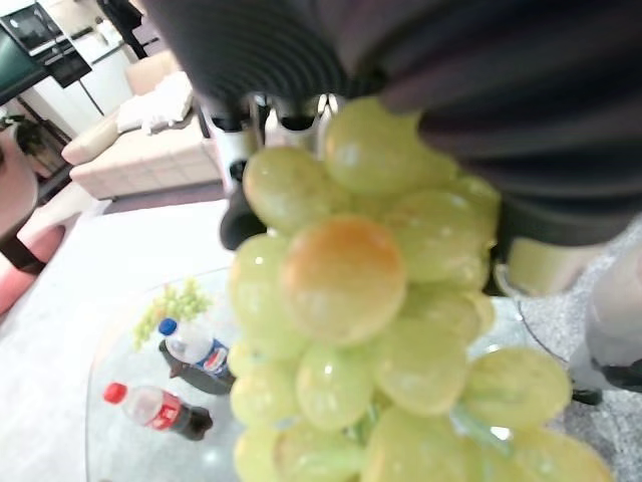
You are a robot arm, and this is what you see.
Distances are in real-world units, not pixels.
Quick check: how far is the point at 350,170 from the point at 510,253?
4.7 centimetres.
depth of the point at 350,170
7.4 centimetres.
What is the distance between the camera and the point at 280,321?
7.7 centimetres.
